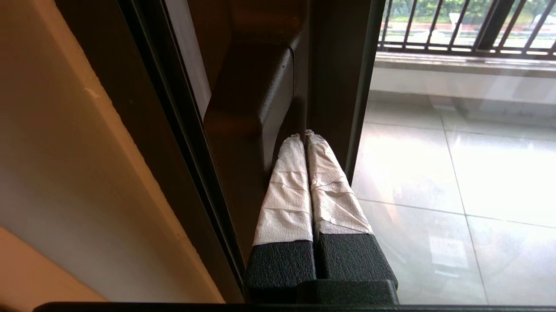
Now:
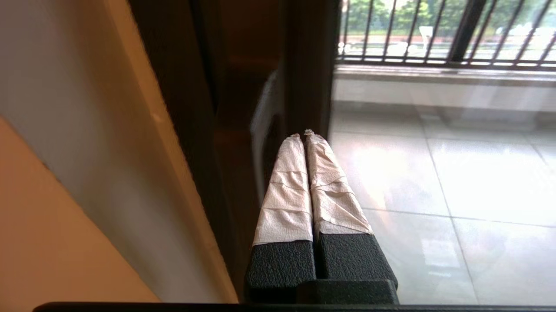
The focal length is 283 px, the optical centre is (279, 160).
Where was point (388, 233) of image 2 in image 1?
[395, 229]
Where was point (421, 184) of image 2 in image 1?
[435, 179]
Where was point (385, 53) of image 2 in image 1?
[407, 40]
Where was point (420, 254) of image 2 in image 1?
[429, 251]
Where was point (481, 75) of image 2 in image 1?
[510, 65]
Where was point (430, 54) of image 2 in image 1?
[455, 41]
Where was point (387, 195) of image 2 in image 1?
[397, 188]
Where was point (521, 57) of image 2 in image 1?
out of view
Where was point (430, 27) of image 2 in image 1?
[458, 14]
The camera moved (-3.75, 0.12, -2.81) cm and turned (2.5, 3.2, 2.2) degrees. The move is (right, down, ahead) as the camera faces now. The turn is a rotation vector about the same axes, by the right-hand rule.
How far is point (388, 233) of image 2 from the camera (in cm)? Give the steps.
Match in image 1: (395, 229)
Lens distortion: small
With the camera's turn undone = (395, 229) rotated by (-2.5, -3.2, -2.2) degrees = (381, 236)
Parallax in x = 381 − 388 = -7 px, too small to triangulate
Depth ≈ 132.0 cm
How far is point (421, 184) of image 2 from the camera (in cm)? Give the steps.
Match in image 1: (435, 179)
Lens distortion: small
With the camera's turn undone = (435, 179) rotated by (-2.5, -3.2, -2.2) degrees = (416, 185)
Parallax in x = 416 − 421 = -5 px, too small to triangulate
Depth ≈ 153.2 cm
